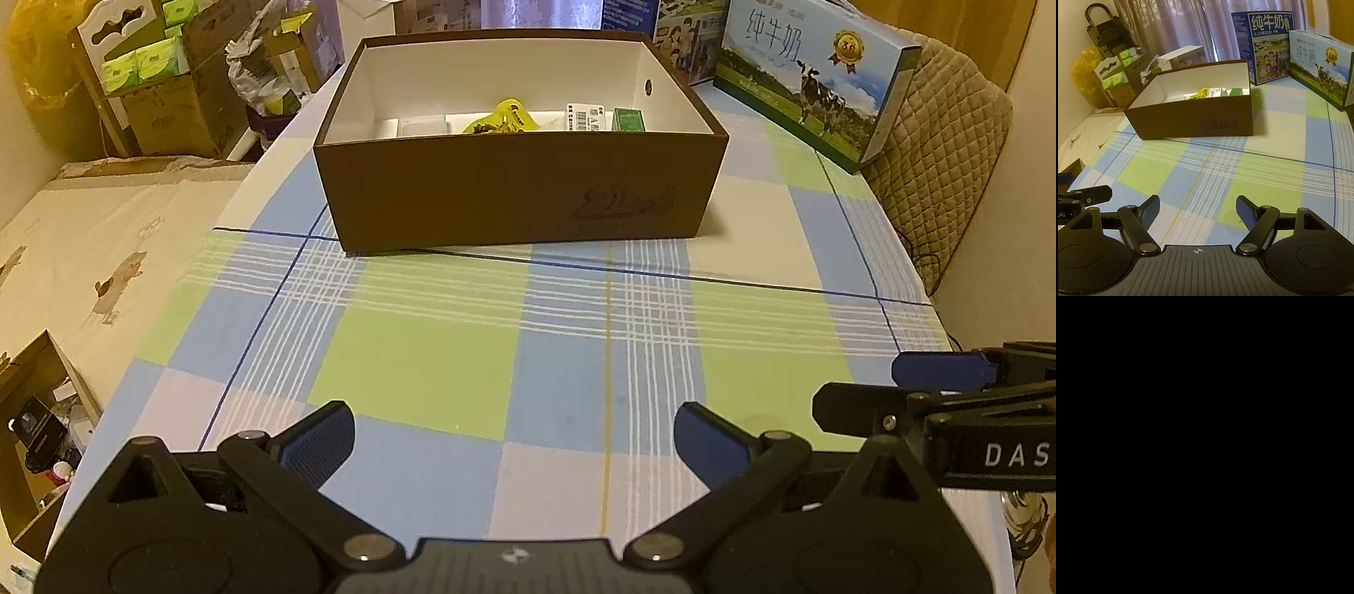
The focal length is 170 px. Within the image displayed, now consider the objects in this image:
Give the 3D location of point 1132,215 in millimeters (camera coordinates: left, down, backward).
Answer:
(38, 35, -78)

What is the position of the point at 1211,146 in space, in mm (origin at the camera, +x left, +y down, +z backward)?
(-12, -2, -424)

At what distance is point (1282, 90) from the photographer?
21.11 inches

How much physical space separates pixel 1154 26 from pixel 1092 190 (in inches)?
75.41

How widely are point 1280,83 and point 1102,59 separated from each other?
1.628 m

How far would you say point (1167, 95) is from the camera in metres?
0.653

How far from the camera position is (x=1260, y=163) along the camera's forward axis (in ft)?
1.172

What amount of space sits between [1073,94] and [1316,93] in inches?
76.96

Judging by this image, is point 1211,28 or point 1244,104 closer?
point 1244,104

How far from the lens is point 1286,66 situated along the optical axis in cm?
57.0

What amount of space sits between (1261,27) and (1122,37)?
73.98 inches

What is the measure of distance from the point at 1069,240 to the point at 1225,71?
1.927 ft

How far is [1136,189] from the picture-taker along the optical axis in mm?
377

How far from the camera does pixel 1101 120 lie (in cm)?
135.1

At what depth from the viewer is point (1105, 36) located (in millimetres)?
1350

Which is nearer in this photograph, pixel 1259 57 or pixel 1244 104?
pixel 1244 104

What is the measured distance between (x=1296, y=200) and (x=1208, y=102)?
0.270 meters

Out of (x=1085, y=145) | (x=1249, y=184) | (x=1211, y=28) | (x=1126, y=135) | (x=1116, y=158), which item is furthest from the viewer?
(x=1211, y=28)

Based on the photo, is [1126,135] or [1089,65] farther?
[1089,65]

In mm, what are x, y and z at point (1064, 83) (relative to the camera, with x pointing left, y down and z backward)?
(1391, -680, -1173)

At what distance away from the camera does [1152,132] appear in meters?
0.472

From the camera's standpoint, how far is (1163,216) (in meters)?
0.312

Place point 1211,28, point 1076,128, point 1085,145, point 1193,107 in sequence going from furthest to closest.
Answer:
point 1076,128 > point 1211,28 > point 1085,145 > point 1193,107
